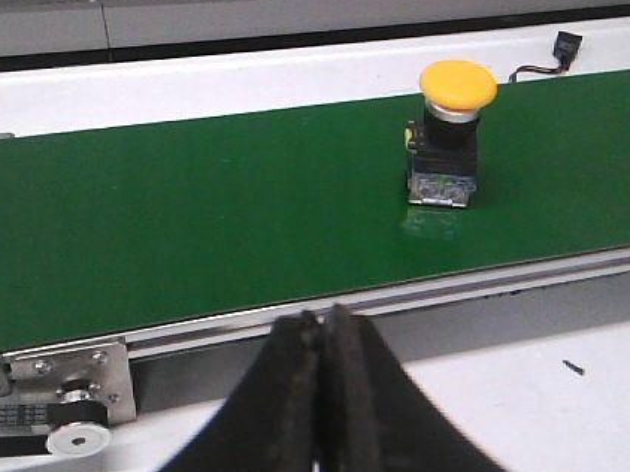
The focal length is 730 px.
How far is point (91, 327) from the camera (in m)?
0.33
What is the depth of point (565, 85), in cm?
49.0
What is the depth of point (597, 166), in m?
0.43
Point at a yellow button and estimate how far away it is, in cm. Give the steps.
Position in the image: (460, 85)
Endpoints: (420, 85), (497, 85)
Size in the image = 497 − 420 = 77 px
Physical size ≈ 3.8 cm
Depth = focal length × physical size ÷ size in the image = 730 × 3.8 ÷ 77 = 36.0 cm
